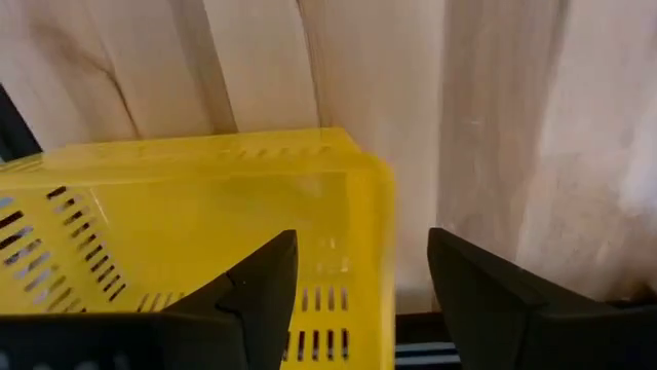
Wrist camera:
<question>what is distance of the yellow basket near <196, 226> to the camera
(in cm) Round it. Leave out the unit.</question>
<answer>18</answer>
<question>Before grasping the yellow basket near <196, 226>, should you move the gripper right? Return a boolean.</question>
<answer>false</answer>
